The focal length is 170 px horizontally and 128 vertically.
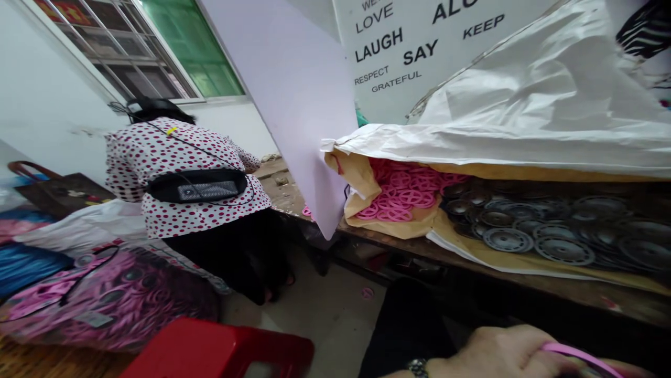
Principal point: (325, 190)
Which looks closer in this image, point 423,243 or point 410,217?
point 423,243

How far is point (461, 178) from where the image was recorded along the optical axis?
526mm

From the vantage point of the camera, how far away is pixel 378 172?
60.4 cm

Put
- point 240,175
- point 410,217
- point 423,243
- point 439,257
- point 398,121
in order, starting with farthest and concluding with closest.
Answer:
point 398,121
point 240,175
point 410,217
point 423,243
point 439,257

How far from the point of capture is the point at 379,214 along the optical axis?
0.51 meters

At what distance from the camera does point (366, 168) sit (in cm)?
43.4

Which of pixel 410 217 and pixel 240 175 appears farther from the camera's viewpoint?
pixel 240 175

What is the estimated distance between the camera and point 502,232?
0.33 meters

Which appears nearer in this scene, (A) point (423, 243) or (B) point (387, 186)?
(A) point (423, 243)

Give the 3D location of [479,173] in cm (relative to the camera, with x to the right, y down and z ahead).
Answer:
(32.0, -4.8, 34.7)

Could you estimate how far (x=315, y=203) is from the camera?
1.215 feet

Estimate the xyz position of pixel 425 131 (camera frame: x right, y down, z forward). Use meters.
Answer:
(0.181, -0.142, 0.301)

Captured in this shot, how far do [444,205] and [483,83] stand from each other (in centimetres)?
62.5

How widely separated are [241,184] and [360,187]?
0.45 m

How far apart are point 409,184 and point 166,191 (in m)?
0.76

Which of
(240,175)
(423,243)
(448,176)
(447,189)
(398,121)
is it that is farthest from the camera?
(398,121)

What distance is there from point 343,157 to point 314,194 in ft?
0.47

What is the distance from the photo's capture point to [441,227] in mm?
345

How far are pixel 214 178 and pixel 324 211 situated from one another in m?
0.41

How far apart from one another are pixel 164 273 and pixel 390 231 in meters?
1.14

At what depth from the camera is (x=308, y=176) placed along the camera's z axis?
35.2 centimetres

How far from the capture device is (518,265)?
279 millimetres

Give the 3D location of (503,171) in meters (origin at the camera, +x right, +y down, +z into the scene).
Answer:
(0.343, -0.051, 0.322)
